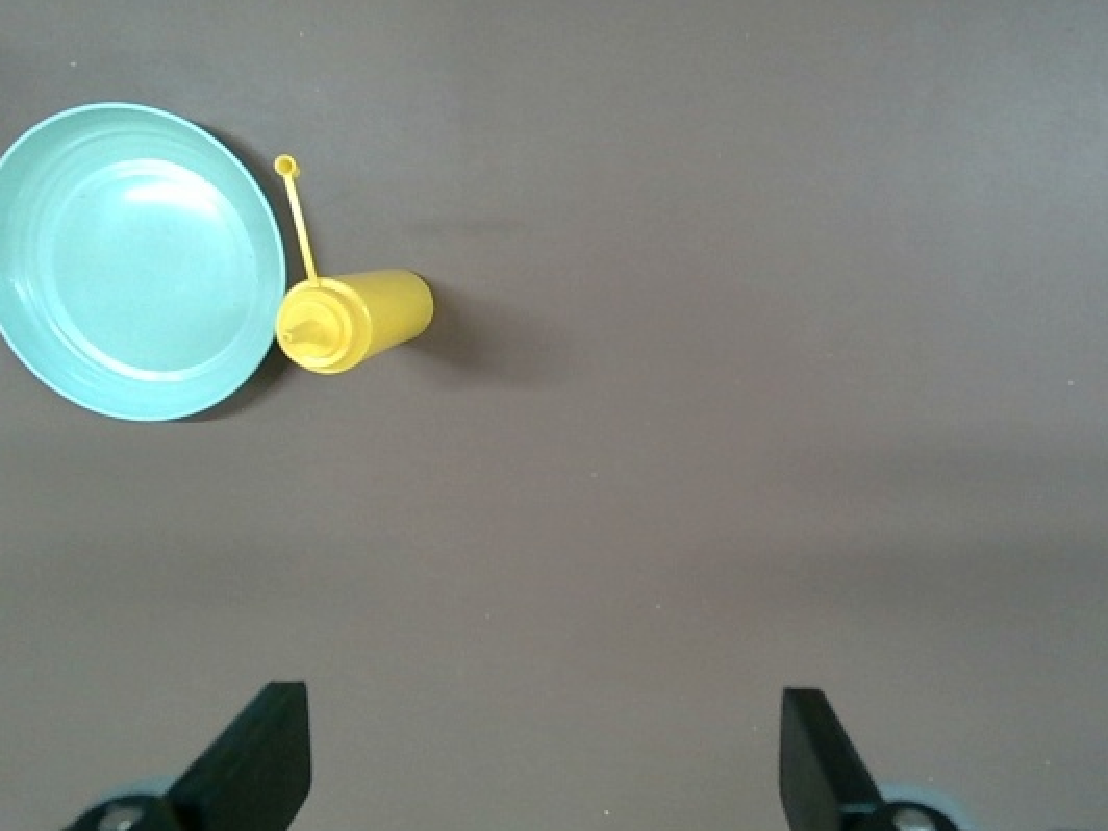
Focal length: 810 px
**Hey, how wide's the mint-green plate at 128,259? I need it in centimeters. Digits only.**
19.9

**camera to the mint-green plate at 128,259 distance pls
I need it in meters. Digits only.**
0.525

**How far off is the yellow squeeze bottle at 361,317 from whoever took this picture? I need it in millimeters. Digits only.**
395

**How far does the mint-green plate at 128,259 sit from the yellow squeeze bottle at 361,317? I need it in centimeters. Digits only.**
24.0

